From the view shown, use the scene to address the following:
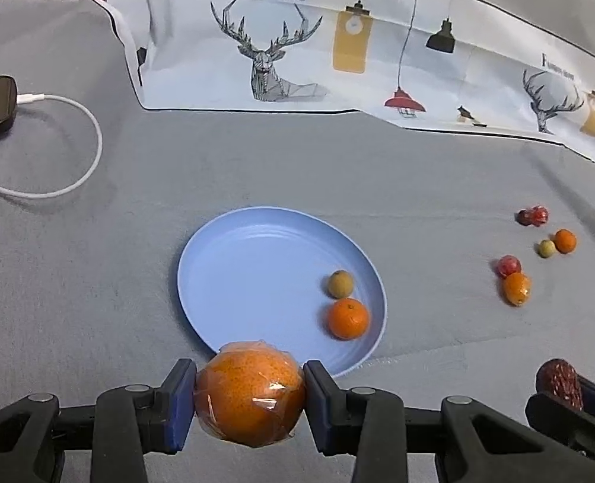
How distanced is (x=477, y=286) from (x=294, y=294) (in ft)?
0.752

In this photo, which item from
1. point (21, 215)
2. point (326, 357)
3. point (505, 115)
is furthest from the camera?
point (505, 115)

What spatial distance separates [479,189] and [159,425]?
62.9 cm

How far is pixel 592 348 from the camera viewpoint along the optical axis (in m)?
0.470

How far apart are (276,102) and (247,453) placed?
49.8cm

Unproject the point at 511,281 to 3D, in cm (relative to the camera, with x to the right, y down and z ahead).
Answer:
(25.9, 4.5, 48.7)

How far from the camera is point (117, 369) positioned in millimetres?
281

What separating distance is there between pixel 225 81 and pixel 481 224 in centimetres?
42.9

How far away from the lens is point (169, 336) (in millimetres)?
340

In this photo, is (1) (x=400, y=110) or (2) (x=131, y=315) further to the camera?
(1) (x=400, y=110)

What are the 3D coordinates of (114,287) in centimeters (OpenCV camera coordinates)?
(-14.3, 3.6, 32.5)

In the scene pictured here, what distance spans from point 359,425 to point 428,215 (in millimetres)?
488

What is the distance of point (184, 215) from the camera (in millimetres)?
445

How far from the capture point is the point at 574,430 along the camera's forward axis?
13.5 cm

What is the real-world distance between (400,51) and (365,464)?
76.4 cm

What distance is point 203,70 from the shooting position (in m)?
0.633

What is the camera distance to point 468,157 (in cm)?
67.5

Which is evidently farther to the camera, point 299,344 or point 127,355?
point 299,344

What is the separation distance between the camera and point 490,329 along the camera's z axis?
451mm

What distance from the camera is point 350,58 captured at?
28.05 inches

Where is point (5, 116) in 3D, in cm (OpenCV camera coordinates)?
(-20.1, -9.1, 24.9)

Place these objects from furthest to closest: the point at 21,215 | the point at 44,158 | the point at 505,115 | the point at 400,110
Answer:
the point at 505,115
the point at 400,110
the point at 44,158
the point at 21,215

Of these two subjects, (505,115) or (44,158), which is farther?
(505,115)
